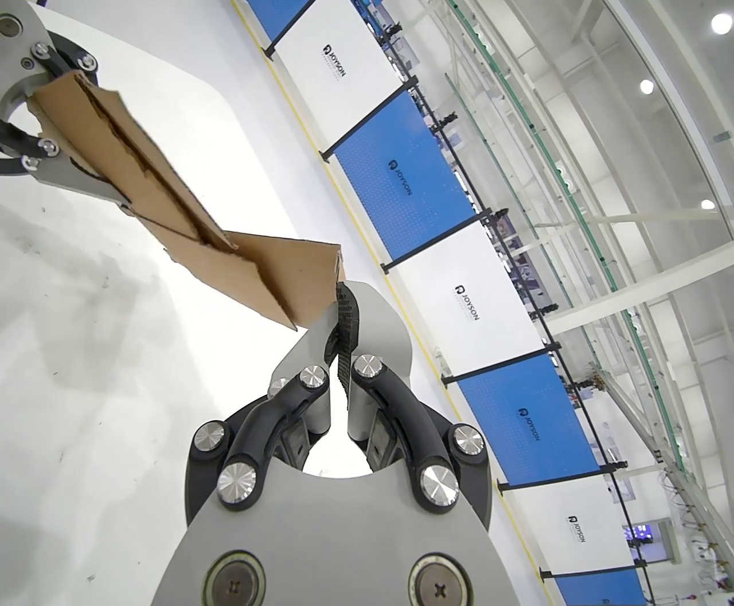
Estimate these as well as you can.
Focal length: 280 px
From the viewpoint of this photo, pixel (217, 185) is 42.8 cm away.
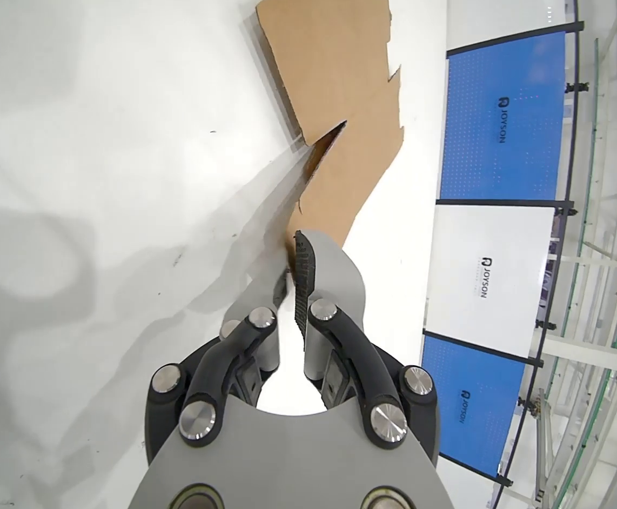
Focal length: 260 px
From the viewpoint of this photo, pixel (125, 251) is 9.6 cm away.
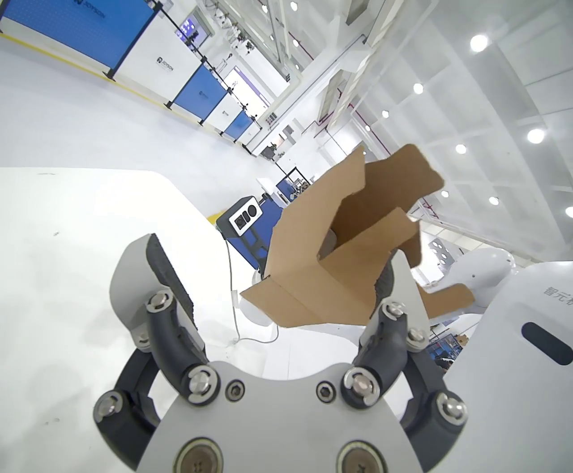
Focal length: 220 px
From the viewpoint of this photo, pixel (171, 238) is 52.6 cm away.
